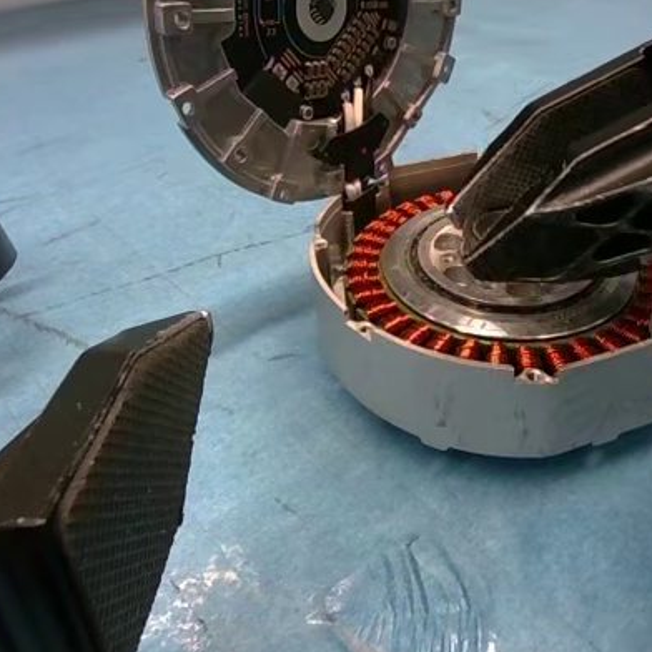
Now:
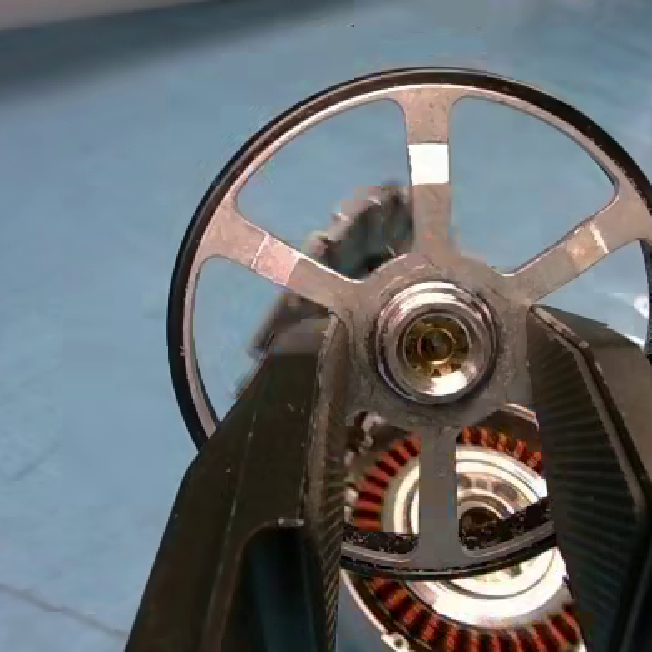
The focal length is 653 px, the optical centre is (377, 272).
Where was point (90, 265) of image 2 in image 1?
[174, 111]
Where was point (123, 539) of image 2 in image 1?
[129, 287]
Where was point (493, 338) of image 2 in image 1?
moved
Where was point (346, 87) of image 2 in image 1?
moved
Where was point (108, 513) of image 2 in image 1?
[123, 268]
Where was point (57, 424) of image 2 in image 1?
[101, 208]
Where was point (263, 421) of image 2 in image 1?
on the gripper
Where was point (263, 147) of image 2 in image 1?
moved
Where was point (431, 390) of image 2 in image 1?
moved
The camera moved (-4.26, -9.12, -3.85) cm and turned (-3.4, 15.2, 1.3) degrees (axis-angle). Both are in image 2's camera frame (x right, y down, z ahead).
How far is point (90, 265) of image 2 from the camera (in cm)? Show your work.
In image 1: (174, 111)
Lens distortion: small
Without the rotation = (174, 111) rotated by (3.4, -15.2, -1.3) degrees = (-50, 52)
Parallax in y = 52 - 265 = -213 px
Pixels from centre = 52 - 272 = -220 px
Depth = (focal length × move down - pixels from centre × move ahead) / parallax = (653 × (-9.12) - (-220) × (-3.85)) / (-213) = (-5955.36 - 847) / (-213) = -6802.36 / (-213) = 31.9 cm
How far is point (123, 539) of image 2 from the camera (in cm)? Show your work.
In image 1: (129, 287)
Lens distortion: small
Without the rotation = (129, 287) rotated by (3.4, -15.2, -1.3) degrees = (-97, 256)
Parallax in y = 256 - 539 = -283 px
Pixels from centre = 256 - 272 = -16 px
Depth = (focal length × move down - pixels from centre × move ahead) / parallax = (653 × (-9.12) - (-16) × (-3.85)) / (-283) = (-5955.36 - 61.6) / (-283) = -6016.96 / (-283) = 21.3 cm
